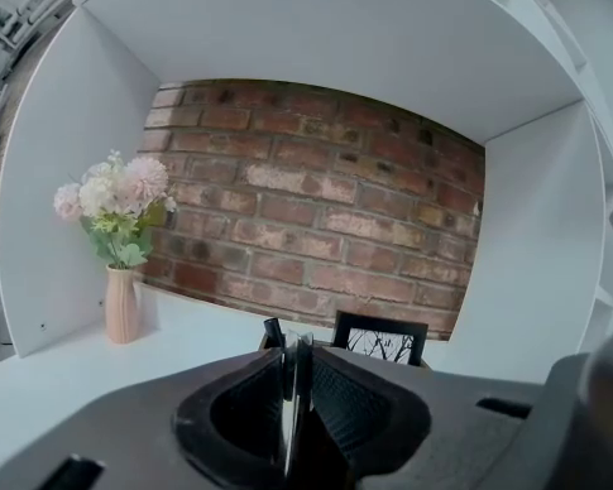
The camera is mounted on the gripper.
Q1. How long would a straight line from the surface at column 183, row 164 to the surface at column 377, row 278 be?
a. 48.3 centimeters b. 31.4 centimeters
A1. a

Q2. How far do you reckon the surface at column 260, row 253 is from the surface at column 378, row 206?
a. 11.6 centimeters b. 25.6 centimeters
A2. b

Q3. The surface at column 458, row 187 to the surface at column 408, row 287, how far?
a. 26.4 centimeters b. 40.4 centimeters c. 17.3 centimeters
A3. a

